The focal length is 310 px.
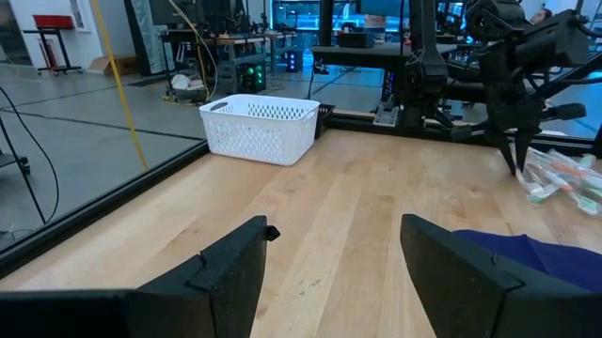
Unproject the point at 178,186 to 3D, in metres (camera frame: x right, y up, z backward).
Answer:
(-0.190, -0.022, -0.460)

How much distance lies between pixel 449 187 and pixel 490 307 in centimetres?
44.7

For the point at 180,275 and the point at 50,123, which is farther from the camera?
the point at 50,123

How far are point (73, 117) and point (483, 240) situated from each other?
445.5 cm

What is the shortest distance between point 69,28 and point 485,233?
283.48 inches

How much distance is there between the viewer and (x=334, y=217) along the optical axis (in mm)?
393

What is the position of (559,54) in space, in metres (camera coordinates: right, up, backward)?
(0.335, 0.154, -0.395)

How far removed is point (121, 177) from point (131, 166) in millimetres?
194

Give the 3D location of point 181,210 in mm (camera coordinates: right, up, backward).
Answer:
(-162, -52, -402)

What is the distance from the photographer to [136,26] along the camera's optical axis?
16.891ft

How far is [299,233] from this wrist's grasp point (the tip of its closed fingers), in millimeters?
259

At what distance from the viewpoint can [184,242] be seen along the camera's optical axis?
0.343 meters

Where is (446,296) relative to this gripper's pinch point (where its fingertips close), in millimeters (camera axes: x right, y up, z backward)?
(27, -13, 32)

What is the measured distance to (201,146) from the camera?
1.838 feet

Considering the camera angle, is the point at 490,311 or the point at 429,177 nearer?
the point at 490,311

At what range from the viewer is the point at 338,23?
120.1 centimetres

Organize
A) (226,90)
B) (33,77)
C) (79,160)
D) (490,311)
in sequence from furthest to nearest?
(33,77) → (226,90) → (79,160) → (490,311)

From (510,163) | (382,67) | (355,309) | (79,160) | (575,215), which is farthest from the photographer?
(79,160)

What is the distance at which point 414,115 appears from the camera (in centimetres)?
66.2

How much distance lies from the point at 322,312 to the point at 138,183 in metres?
0.326

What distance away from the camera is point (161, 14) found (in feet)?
13.236

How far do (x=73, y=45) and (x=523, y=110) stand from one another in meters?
7.153

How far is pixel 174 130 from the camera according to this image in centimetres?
320.5

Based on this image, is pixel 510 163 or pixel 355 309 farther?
pixel 510 163

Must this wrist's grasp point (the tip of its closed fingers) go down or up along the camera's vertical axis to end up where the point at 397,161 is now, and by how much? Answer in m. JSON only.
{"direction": "up", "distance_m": 0.039}

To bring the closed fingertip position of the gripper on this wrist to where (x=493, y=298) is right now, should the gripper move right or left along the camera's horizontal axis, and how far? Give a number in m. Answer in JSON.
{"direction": "right", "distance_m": 0.028}

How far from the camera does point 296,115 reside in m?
0.619
